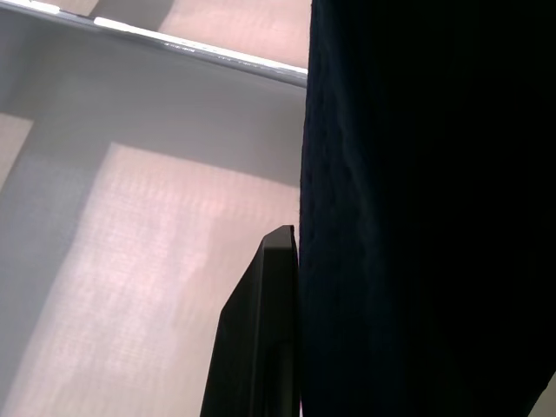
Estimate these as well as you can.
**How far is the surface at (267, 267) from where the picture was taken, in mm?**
Its depth is about 77 millimeters.

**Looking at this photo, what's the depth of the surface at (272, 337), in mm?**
It's roughly 66 millimeters from the lens.

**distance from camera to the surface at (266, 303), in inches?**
It's roughly 2.8 inches from the lens.

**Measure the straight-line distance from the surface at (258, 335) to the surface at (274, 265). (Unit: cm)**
About 1.7 centimeters, straight-line.

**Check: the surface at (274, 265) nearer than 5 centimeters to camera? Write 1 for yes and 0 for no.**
0

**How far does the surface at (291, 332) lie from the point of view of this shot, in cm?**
I'd say 6.8 centimeters.

